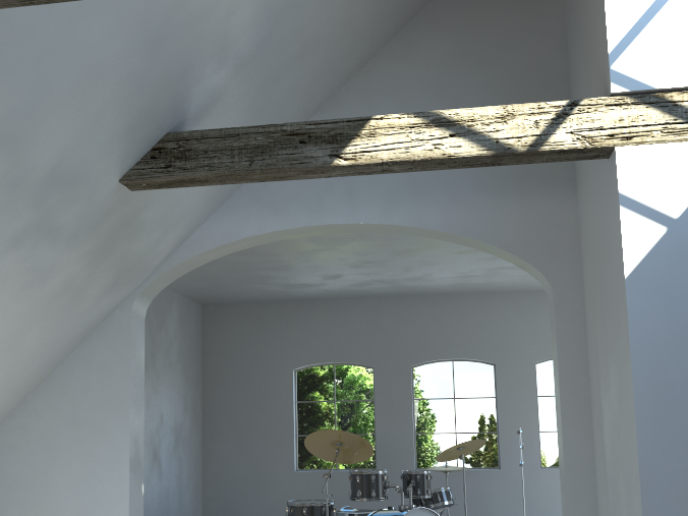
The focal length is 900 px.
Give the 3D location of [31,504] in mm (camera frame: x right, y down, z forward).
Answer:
(-1950, 1535, 5458)

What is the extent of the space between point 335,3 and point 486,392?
6517mm

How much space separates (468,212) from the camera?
17.9ft

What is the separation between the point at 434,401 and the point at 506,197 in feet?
17.7

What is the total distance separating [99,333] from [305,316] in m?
5.24

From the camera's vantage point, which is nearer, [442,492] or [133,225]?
[133,225]

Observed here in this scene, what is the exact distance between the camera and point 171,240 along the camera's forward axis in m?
5.49

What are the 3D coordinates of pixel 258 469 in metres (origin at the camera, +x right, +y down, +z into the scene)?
(-1.01, 2.48, 10.45)

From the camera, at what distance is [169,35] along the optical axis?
3.85 meters

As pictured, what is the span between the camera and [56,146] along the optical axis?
3810mm

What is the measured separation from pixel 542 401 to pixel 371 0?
6.39 metres

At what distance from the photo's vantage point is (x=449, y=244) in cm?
787

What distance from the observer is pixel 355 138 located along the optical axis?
4.33 meters

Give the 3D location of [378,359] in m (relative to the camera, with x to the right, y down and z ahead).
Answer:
(0.40, 1.19, 10.53)

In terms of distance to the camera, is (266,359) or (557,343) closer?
(557,343)

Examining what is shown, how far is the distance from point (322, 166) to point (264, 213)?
137 cm

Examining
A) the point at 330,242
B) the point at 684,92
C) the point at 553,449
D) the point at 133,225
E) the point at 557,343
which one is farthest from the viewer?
the point at 553,449

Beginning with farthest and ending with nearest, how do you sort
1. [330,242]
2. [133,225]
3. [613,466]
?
[330,242], [133,225], [613,466]

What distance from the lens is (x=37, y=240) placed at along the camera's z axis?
4.27m

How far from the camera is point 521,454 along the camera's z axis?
388 inches

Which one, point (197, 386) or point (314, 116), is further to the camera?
point (197, 386)

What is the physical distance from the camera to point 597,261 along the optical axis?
15.6 feet

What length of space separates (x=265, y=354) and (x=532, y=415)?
316cm
